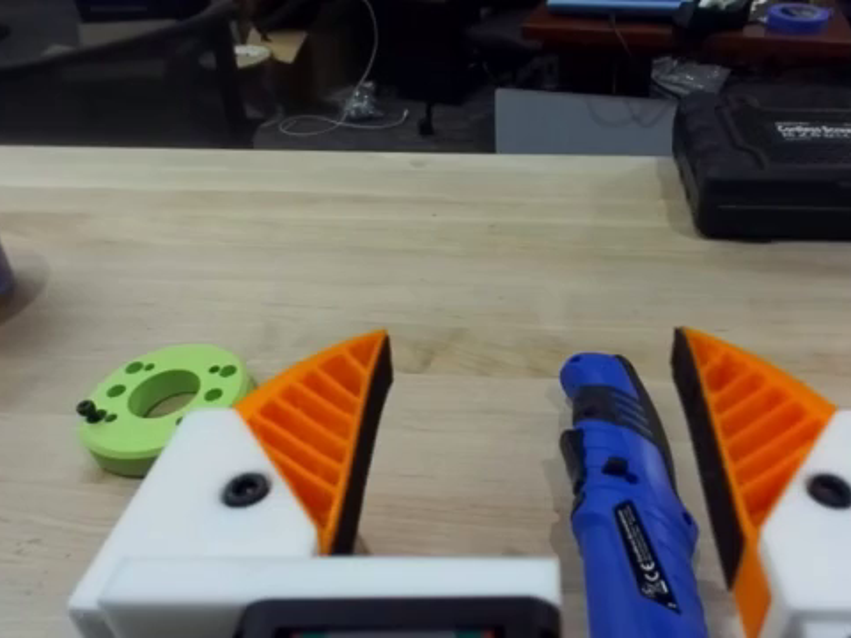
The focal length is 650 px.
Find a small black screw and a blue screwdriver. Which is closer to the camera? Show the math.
Small black screw: pixel (85, 412), depth ≈ 34.8 cm
Blue screwdriver: pixel (628, 479), depth ≈ 29.9 cm
Compare the depths: 29.9 < 34.8
Answer: blue screwdriver
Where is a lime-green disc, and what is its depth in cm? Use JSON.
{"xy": [160, 399], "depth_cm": 38.6}
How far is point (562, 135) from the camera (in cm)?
152.9
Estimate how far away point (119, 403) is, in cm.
36.2
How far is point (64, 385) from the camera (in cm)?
40.1
